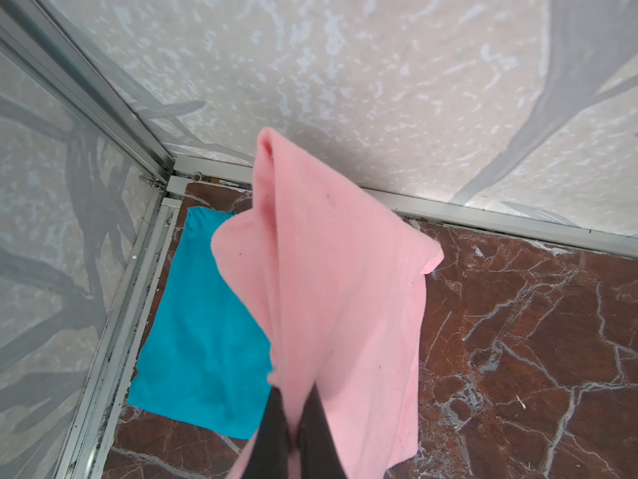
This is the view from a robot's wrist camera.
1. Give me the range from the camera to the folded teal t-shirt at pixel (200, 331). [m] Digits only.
0.260
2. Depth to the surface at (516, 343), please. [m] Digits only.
0.295
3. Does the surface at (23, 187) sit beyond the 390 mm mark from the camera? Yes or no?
no
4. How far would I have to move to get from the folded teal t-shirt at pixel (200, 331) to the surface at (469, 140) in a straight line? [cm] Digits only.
30.0
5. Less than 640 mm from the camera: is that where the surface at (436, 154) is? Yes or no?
yes
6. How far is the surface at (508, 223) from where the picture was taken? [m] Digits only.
0.340
